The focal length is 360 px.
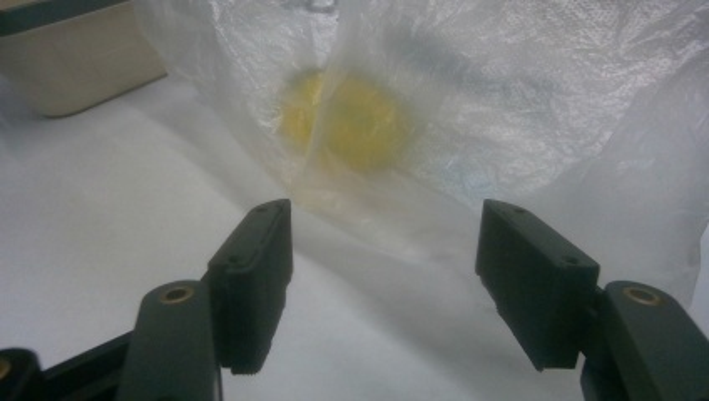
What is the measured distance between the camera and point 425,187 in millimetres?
232

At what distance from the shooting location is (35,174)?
27.1 centimetres

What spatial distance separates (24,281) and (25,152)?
0.139 m

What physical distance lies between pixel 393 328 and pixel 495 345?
4.8cm

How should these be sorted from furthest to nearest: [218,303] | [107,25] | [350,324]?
[107,25]
[350,324]
[218,303]

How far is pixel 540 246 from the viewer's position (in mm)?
75

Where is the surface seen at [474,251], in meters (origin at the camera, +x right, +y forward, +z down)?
(0.067, 0.202, 0.028)

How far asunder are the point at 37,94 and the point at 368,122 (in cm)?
28.4

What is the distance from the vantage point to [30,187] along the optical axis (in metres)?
0.262

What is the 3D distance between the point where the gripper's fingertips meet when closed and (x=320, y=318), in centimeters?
9.3

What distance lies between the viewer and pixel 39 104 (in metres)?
0.310

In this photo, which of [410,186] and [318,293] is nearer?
[318,293]

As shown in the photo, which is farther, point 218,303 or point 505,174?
point 505,174

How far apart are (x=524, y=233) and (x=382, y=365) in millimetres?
113

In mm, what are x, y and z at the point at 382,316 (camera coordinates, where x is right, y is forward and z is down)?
(14, 183, 58)

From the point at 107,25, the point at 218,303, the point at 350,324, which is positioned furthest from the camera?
the point at 107,25

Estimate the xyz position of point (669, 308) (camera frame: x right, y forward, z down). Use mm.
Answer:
(54, 61, 18)

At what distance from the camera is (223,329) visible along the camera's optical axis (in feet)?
0.234

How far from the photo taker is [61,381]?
0.060 meters

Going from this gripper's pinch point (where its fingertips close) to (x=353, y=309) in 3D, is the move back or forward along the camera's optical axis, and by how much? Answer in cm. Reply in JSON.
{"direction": "forward", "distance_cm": 7.4}

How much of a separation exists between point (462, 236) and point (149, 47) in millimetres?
331

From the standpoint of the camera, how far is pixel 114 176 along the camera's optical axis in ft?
0.876

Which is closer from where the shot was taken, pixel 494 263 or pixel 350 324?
pixel 494 263

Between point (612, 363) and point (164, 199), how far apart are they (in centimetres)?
25.5

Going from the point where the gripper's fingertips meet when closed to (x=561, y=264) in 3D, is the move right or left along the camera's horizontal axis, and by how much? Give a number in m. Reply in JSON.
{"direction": "right", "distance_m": 0.030}

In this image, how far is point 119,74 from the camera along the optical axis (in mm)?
332

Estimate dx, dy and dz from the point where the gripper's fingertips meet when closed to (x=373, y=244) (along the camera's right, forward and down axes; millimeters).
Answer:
(3, 101, 19)
